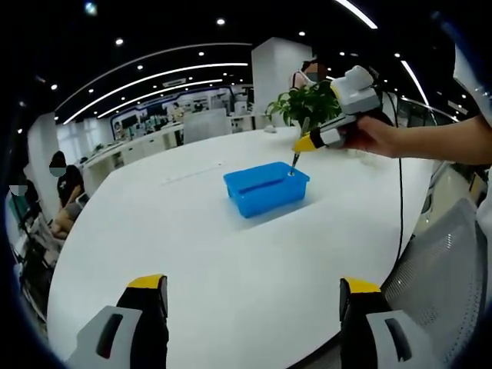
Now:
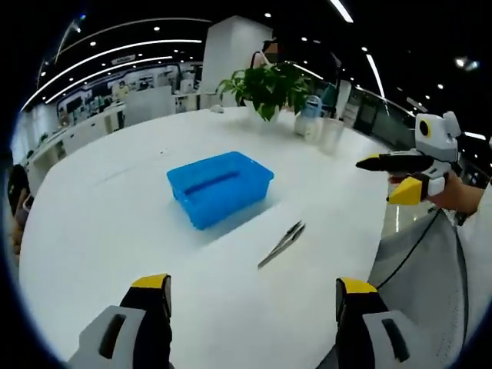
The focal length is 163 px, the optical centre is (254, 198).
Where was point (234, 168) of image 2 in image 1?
[280, 176]
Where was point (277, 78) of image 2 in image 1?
[317, 97]
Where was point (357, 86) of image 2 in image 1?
[402, 97]
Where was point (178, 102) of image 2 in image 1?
[234, 123]
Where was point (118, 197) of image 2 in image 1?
[181, 194]
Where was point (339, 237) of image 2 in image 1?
[367, 232]
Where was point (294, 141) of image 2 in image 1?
[338, 155]
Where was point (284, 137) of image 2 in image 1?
[329, 151]
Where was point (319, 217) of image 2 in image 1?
[350, 215]
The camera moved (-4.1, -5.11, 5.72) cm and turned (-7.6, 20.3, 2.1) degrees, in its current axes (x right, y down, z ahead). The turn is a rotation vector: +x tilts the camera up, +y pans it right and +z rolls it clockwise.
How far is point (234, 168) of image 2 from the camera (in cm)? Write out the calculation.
Match in image 1: (280, 176)
Lens distortion: small
Without the rotation = (280, 176) rotated by (7.6, -20.3, -2.1) degrees = (220, 153)
Disparity in y = 153 - 168 = -15 px
Pixels from centre = 153 - 198 = -45 px
Depth = (focal length * move down - pixels from centre * move ahead) / disparity = (163 * (-5.11) - (-45) * 5.72) / (-15) = (-832.93 - (-257.4)) / (-15) = -575.53 / (-15) = 38.4 cm
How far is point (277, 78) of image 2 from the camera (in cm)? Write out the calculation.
Match in image 1: (317, 97)
Lens distortion: too large to triangulate
Depth by eye: about 48.8 cm
